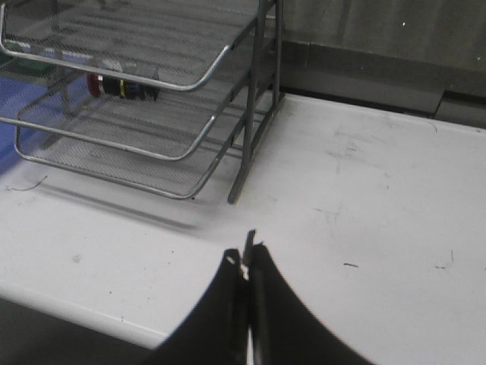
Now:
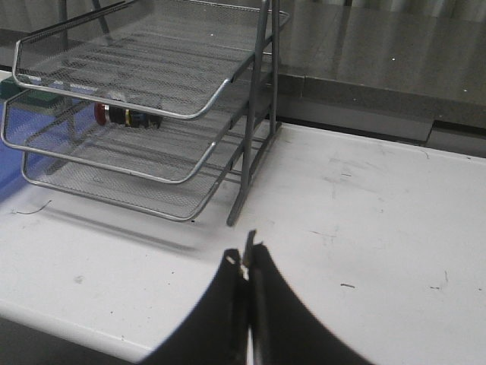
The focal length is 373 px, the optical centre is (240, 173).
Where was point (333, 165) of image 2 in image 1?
[338, 138]
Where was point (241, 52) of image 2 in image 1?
[242, 16]
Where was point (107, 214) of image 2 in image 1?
[104, 190]
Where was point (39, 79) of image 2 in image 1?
[28, 46]
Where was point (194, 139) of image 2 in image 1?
[193, 111]
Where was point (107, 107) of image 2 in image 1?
[100, 77]
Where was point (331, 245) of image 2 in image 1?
[335, 223]
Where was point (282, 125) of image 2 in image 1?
[286, 95]
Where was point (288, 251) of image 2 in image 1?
[291, 229]
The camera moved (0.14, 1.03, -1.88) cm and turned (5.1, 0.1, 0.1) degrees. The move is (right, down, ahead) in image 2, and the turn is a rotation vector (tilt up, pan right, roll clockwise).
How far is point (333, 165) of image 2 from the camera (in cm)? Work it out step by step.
In image 1: (338, 138)
Lens distortion: small
Corrected for the turn = (338, 138) rotated by (-5.1, -0.1, -0.1) degrees = (337, 171)
Shift in y = 171 - 165 = 6 px, too small to triangulate
Depth by eye: about 60.2 cm
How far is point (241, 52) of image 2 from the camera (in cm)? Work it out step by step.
In image 1: (242, 16)
Lens distortion: small
Corrected for the turn = (242, 16) rotated by (-5.1, -0.1, -0.1) degrees = (241, 54)
Shift in y = 54 - 52 = 2 px, too small to triangulate
Depth by eye: about 52.4 cm
